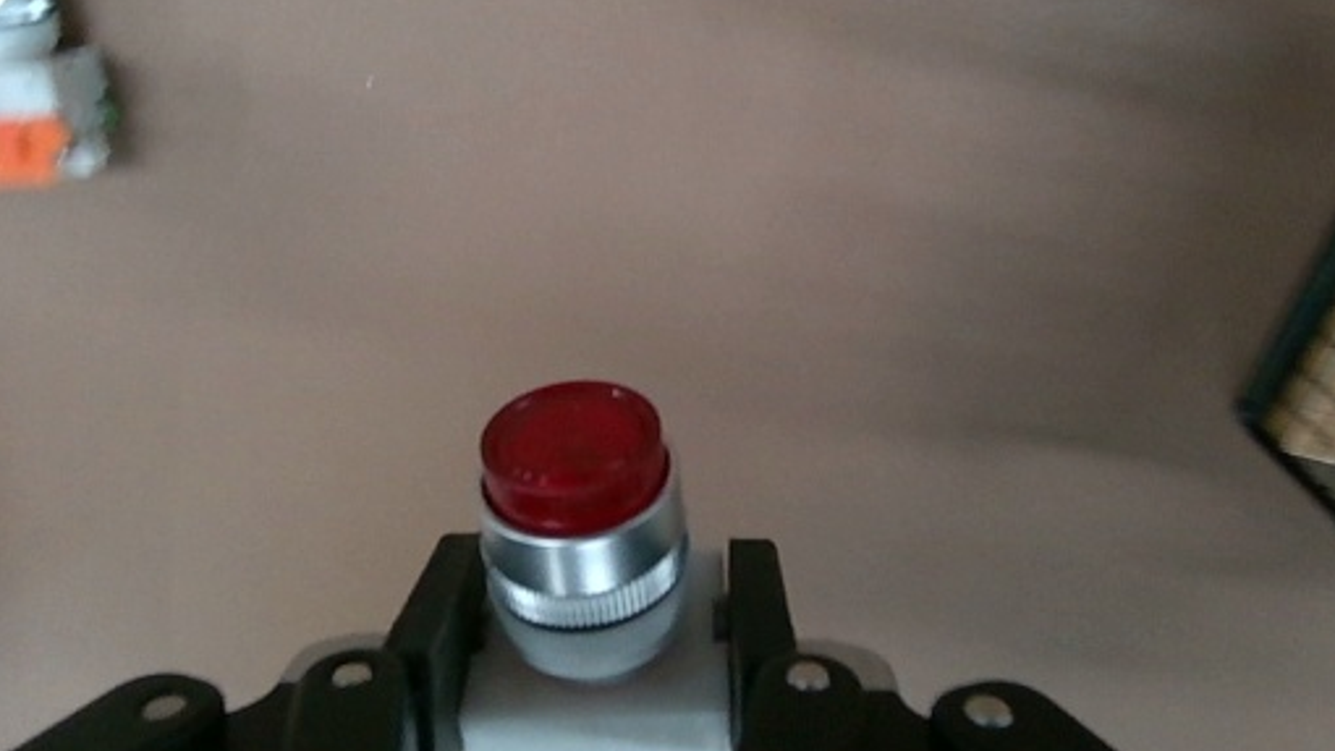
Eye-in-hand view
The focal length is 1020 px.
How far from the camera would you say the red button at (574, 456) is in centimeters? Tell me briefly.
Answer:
Roughly 12.5 cm from the viewpoint.
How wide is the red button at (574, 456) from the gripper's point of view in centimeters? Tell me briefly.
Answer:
Just about 2.3 cm.
